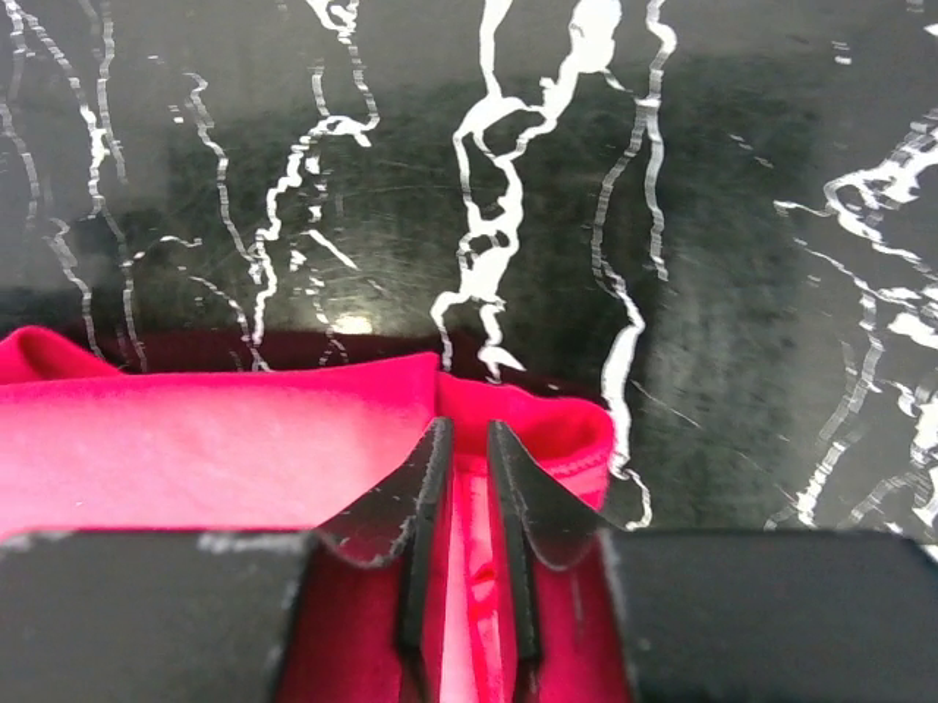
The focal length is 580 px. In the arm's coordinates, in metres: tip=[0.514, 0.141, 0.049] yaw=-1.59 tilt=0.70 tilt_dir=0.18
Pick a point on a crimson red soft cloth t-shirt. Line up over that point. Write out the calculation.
Crimson red soft cloth t-shirt: at (109, 450)
Going straight down, the gripper lands at: (483, 405)
Gap right in the image ≈ -0.111 m
Gap up in the image ≈ -0.012 m
Image right, in the arm's axes = (cos(yaw), sin(yaw)) = (cos(-1.59), sin(-1.59)) = (-0.019, -1.000)
Image up, in the arm's axes = (-sin(yaw), cos(yaw)) = (1.000, -0.019)
Move = gap right × image right + gap up × image up = -0.111 × (-0.019, -1.000) + (-0.012) × (1.000, -0.019) = (-0.010, 0.111) m
Target = tip + move = (0.514, 0.141) + (-0.010, 0.111) = (0.504, 0.252) m
Length of the move = √((-0.010)² + 0.111²) = 0.111 m
Already lined up (within 0.02 m)? 0.111 ≥ 0.02, so no
